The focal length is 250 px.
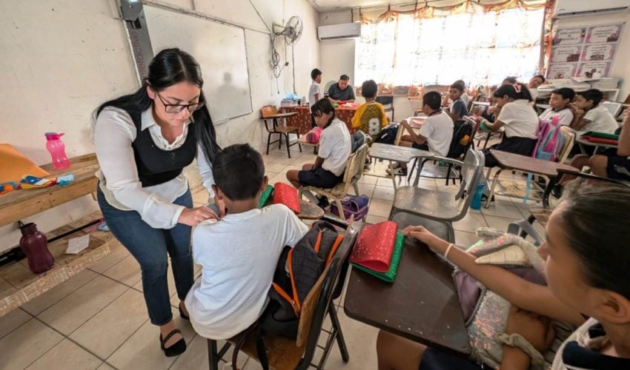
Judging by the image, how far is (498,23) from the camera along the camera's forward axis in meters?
5.54

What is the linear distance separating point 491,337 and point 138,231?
51.9 inches

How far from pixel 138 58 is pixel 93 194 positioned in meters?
1.36

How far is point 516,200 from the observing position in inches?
116

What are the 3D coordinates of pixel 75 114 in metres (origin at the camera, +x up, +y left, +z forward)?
(0.56, 1.90, 2.02)

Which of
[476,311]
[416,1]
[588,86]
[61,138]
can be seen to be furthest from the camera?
[416,1]

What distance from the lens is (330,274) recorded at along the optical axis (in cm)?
66

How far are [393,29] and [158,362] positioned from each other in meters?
7.40

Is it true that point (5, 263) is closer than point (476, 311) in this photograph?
No

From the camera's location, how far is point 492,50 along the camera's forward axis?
5.71m

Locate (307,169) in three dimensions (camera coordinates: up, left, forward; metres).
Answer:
(0.15, 0.08, 2.55)

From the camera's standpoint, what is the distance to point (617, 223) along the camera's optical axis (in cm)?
44

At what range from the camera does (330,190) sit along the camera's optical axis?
2.22 meters

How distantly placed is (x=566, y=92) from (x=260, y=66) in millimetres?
4332

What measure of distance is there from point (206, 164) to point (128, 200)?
39cm

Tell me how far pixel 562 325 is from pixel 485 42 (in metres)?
6.90

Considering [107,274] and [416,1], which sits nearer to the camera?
[107,274]

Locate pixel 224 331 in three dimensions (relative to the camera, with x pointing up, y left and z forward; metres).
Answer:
(-0.49, 0.30, 0.85)

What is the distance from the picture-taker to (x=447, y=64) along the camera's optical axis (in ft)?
20.1

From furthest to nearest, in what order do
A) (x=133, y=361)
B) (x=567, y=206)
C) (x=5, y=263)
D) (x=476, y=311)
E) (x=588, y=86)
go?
(x=588, y=86) → (x=5, y=263) → (x=133, y=361) → (x=476, y=311) → (x=567, y=206)

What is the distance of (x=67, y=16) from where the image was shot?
6.26 ft

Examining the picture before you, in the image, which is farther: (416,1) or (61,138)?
(416,1)

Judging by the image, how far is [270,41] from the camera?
15.5 feet
